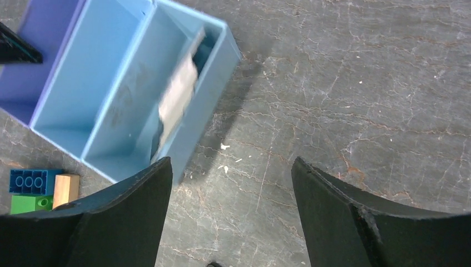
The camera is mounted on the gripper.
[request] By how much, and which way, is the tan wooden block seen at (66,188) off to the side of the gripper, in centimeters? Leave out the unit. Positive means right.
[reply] -21.0
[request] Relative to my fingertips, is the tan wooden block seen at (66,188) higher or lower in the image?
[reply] lower
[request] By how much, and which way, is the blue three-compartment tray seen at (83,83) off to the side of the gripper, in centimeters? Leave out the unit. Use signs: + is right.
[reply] -16.8
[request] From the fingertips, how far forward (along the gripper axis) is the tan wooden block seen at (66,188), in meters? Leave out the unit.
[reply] 0.055
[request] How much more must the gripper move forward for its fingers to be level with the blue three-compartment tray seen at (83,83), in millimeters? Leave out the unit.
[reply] 132
